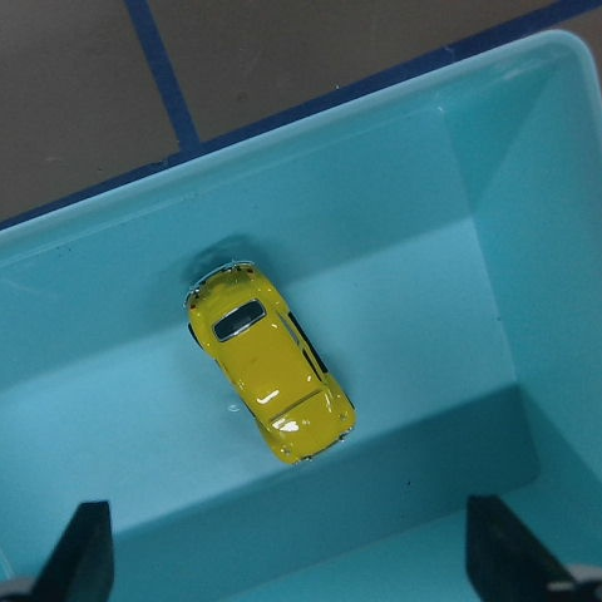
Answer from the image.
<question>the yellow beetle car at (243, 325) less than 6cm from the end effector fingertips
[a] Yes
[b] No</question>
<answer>b</answer>
